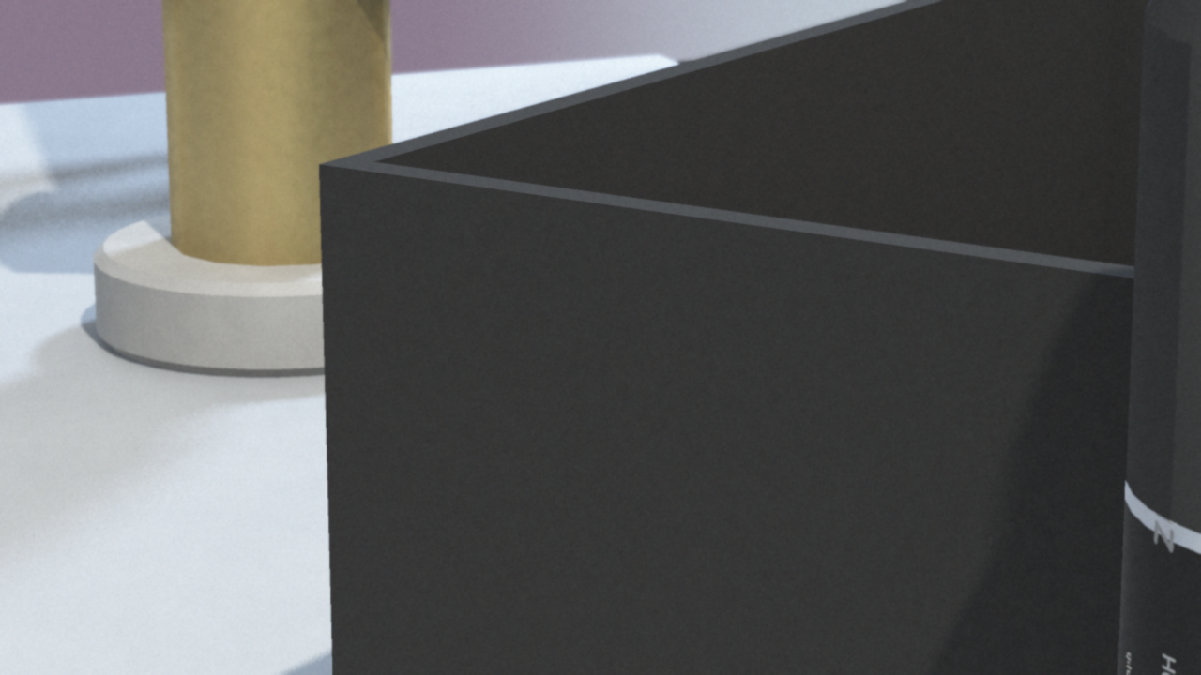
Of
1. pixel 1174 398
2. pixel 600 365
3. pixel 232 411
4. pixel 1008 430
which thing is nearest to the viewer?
pixel 1174 398

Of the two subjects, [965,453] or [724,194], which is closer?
[965,453]

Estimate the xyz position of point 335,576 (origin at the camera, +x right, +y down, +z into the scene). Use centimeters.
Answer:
(-6.0, 5.4, 74.1)

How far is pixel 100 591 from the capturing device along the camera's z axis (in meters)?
0.958

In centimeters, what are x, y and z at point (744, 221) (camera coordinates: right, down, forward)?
(2.9, -2.3, 66.1)

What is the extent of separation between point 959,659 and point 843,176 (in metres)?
0.271

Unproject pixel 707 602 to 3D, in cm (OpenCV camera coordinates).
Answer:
(2.3, 5.6, 68.5)

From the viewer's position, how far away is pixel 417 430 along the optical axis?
28.29 inches

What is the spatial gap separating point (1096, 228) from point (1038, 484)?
16.66 inches

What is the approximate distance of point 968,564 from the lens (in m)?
0.647

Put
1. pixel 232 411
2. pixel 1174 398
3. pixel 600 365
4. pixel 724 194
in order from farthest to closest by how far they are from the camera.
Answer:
1. pixel 232 411
2. pixel 724 194
3. pixel 600 365
4. pixel 1174 398

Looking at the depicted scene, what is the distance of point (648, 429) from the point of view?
684 mm

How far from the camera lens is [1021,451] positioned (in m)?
0.635

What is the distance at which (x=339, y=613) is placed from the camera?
743 millimetres

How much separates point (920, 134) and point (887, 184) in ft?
0.074

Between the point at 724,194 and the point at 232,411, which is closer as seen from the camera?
the point at 724,194

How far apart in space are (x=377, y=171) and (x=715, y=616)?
0.400 feet

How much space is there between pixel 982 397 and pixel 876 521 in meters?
0.037

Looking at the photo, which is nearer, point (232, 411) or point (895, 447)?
point (895, 447)

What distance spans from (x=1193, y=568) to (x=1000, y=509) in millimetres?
125

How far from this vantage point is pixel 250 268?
1196 millimetres

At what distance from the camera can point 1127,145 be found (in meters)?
1.040

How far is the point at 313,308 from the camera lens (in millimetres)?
1175
